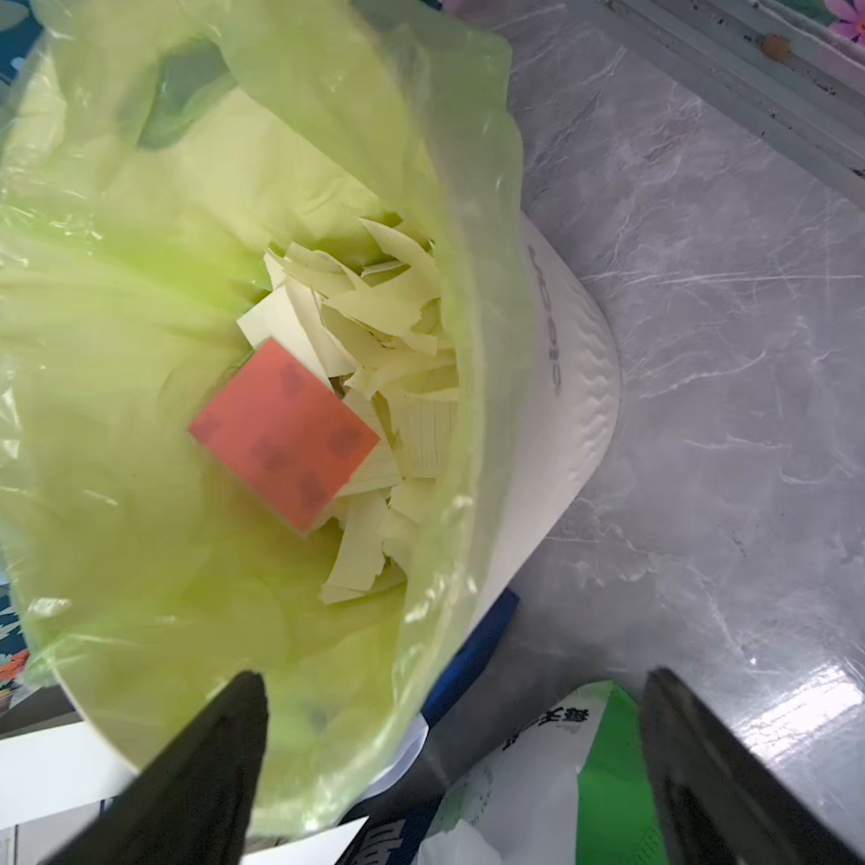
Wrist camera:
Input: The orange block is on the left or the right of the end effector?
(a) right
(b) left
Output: (b) left
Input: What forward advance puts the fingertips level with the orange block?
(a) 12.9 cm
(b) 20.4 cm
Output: (b) 20.4 cm
